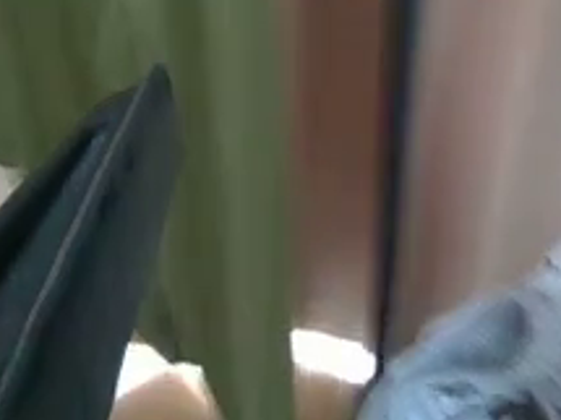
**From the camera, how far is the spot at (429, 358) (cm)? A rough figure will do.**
approx. 56 cm

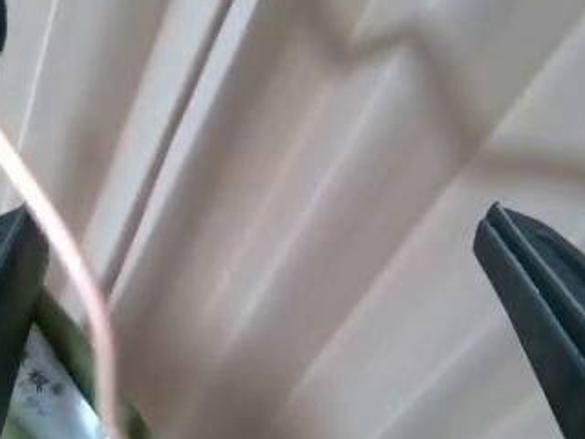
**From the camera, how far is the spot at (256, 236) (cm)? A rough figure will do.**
approx. 66 cm

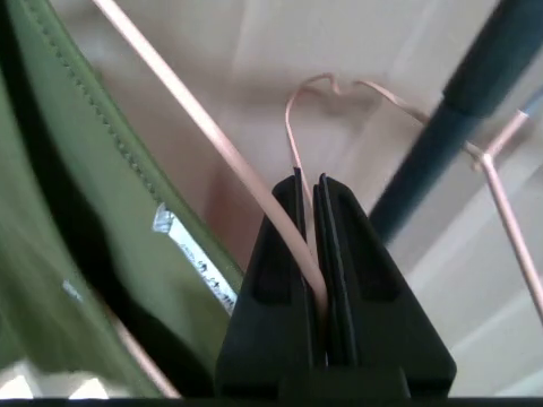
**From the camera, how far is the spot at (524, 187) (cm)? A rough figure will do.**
approx. 42 cm

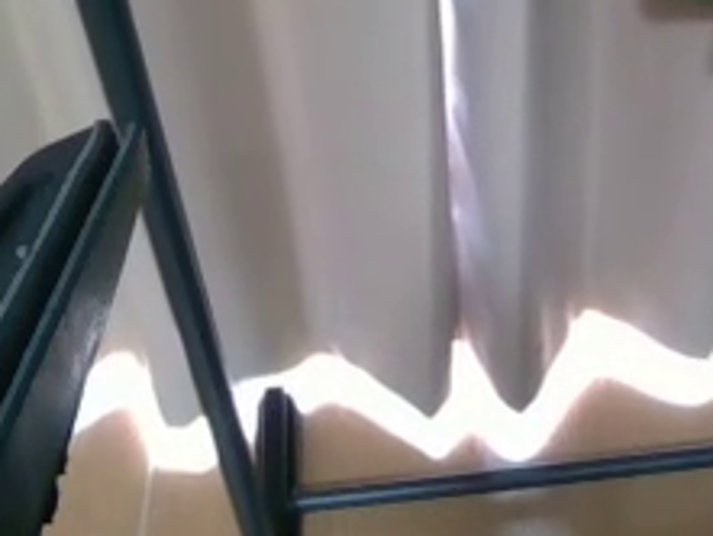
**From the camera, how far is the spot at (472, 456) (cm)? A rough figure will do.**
approx. 95 cm

